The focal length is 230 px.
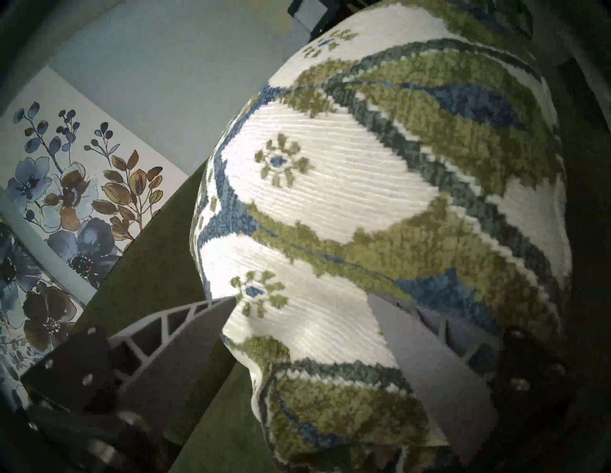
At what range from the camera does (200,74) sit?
44.67 inches

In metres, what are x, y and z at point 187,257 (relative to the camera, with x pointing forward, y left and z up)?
(0.582, 0.303, -0.052)

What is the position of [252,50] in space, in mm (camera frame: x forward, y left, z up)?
(1285, 322, 1159)

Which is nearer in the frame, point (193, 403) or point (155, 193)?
point (193, 403)

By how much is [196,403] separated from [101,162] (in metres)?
1.03

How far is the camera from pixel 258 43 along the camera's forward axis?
4.295 ft

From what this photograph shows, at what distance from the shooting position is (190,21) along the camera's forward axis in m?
1.16

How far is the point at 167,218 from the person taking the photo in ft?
2.08

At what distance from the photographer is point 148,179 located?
0.94m

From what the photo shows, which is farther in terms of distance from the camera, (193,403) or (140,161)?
(140,161)

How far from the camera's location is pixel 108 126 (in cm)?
89.3

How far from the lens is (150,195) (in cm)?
93.2

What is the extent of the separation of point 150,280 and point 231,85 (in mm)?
1145

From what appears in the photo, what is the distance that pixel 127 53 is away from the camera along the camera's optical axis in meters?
0.99

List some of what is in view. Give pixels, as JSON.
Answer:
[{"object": "cushion", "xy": [363, 197]}]

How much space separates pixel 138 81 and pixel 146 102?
0.513ft

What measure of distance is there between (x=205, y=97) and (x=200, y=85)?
84 mm

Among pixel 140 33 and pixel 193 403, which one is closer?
pixel 193 403
